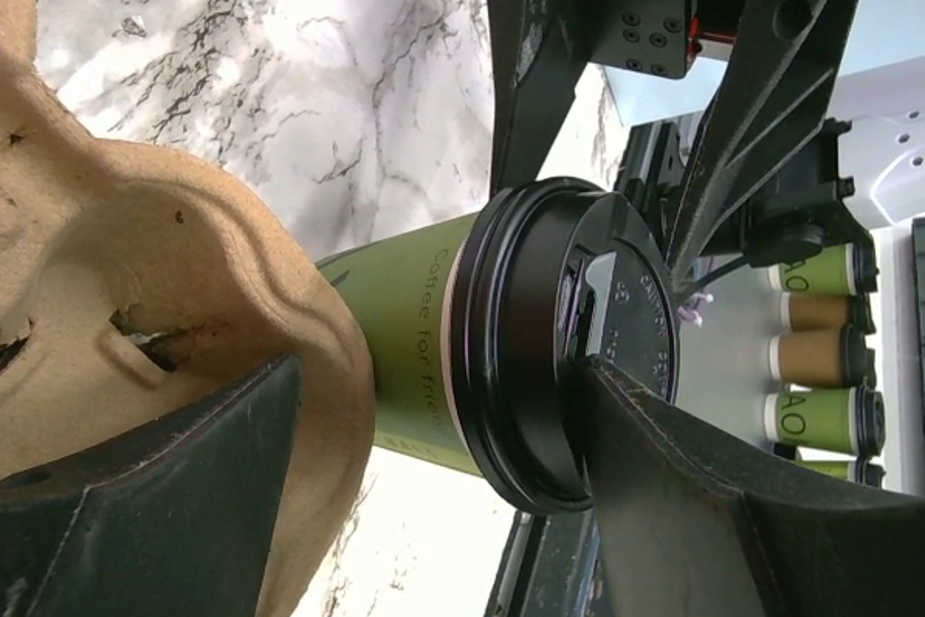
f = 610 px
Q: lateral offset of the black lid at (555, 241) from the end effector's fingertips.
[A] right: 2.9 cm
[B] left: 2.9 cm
A
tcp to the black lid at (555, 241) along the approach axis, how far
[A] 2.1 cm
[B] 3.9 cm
A
